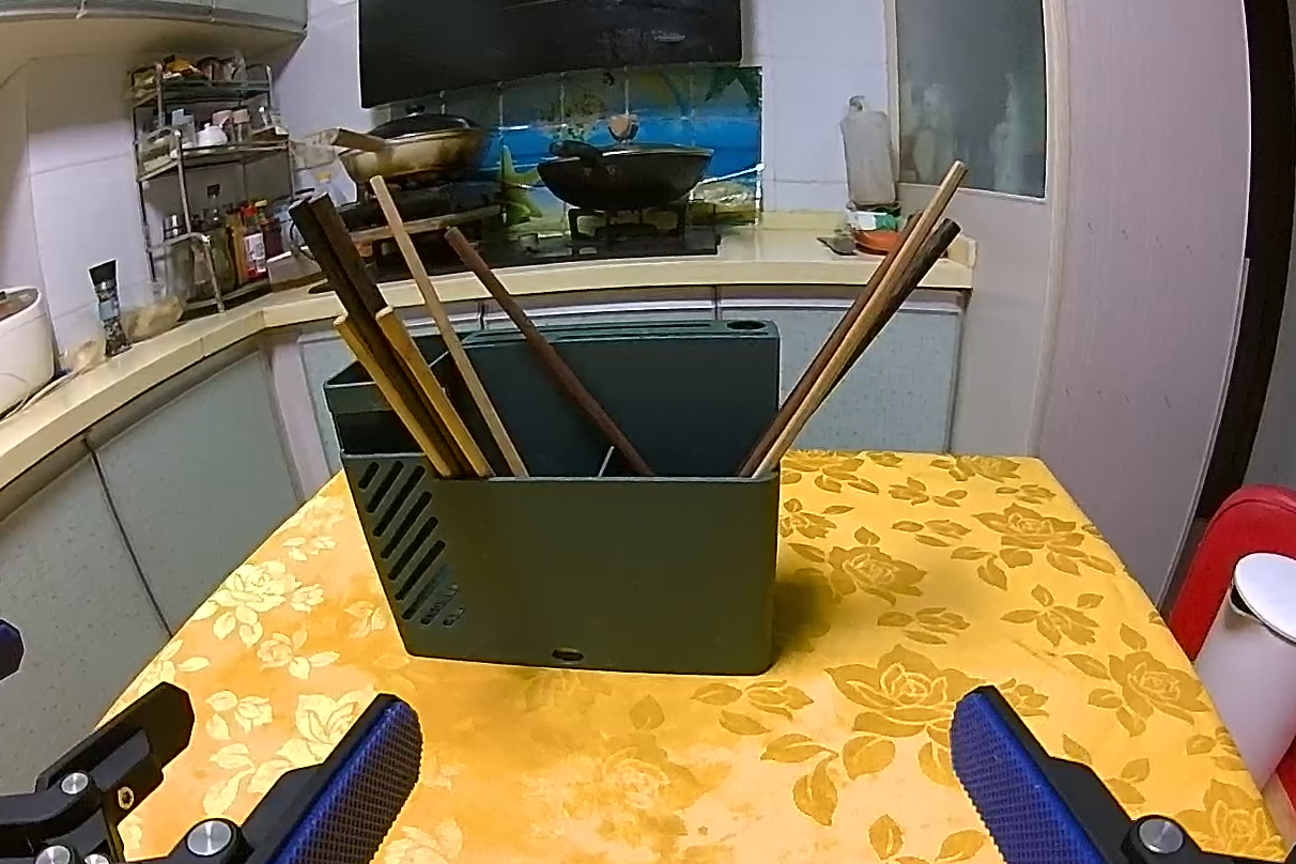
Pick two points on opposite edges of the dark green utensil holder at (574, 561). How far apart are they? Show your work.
True size ≈ 17.5 cm
Edges: (551, 326), (551, 665)
Apparent size = 665 − 326 = 339 px
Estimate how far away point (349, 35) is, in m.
1.147
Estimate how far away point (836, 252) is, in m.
0.986
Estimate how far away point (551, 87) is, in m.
1.243
